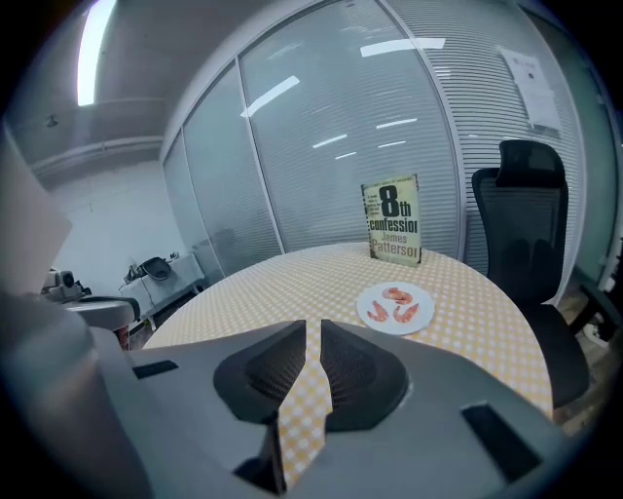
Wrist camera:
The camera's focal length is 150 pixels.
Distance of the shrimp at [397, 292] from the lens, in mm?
292 millimeters
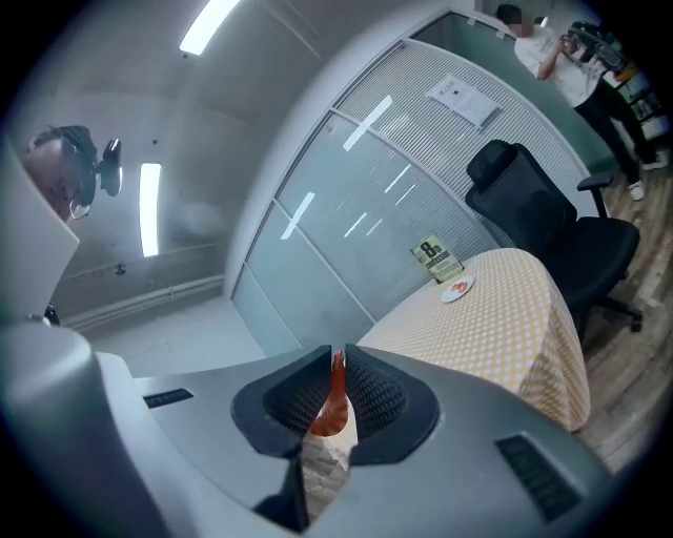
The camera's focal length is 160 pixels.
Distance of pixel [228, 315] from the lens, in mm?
2529 millimeters
